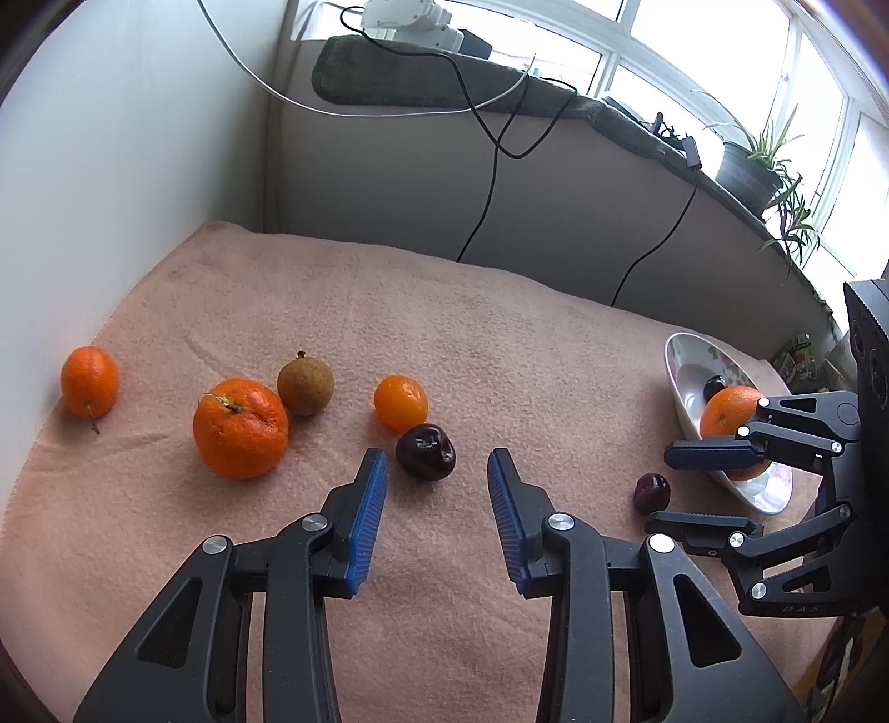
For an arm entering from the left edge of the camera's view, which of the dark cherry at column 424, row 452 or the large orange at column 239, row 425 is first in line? the large orange
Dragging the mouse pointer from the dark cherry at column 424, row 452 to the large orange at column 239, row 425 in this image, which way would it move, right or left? left
